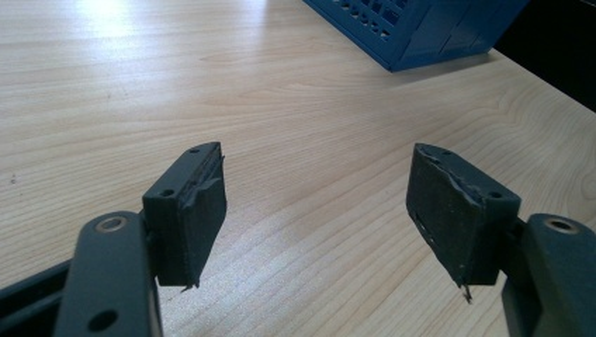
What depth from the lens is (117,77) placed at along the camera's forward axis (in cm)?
22.3

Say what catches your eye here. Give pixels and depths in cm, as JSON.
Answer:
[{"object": "crate", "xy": [422, 28], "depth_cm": 31.5}]

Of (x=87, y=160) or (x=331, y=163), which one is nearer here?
(x=87, y=160)

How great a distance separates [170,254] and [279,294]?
0.094 meters

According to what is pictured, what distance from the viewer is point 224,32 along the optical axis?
0.302 meters

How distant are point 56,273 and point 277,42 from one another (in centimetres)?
30.0

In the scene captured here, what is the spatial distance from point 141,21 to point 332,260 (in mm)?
269

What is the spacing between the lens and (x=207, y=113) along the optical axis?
0.736 ft

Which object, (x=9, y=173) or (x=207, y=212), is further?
(x=9, y=173)

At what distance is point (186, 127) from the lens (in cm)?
21.0

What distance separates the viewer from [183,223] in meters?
0.072

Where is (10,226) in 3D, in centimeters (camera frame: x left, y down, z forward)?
(13.5, 2.7, 14.2)

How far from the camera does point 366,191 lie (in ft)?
0.708

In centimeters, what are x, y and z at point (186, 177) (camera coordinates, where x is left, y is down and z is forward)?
(2.9, 0.2, 7.9)

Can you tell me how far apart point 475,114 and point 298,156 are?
0.230 metres

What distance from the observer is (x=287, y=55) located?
30.8cm

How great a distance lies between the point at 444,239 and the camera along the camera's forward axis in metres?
0.085

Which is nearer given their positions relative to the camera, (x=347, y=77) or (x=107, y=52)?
(x=107, y=52)
